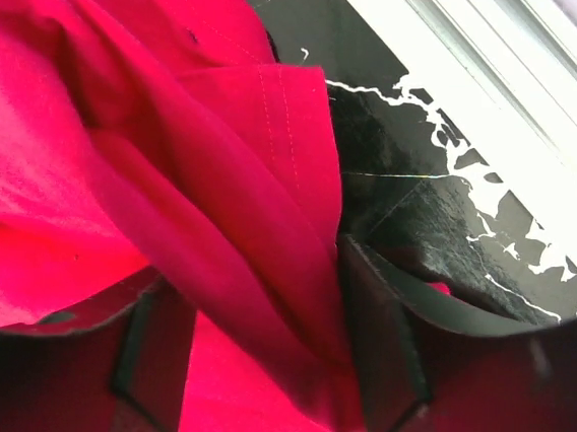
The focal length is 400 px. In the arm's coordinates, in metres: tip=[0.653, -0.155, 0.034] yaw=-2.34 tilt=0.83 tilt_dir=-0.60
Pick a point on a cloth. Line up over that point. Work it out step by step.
Cloth: pixel (190, 153)
Spot straight below the gripper: (269, 244)
Offset right in the image ≈ -0.019 m
Offset up in the image ≈ 0.032 m
Image right, in the arm's axes = (cos(yaw), sin(yaw)) = (cos(-2.34), sin(-2.34)) = (-0.696, -0.718)
Image up, in the arm's axes = (-sin(yaw), cos(yaw)) = (0.718, -0.696)
Move = offset right × image right + offset up × image up = -0.019 × (-0.696, -0.718) + 0.032 × (0.718, -0.696) = (0.036, -0.009) m
Target = tip + move = (0.653, -0.155) + (0.036, -0.009) = (0.689, -0.164) m
Length of the move = √(0.036² + (-0.009)²) = 0.037 m
Lined up to begin with (within 0.02 m)? 0.037 ≥ 0.02, so no
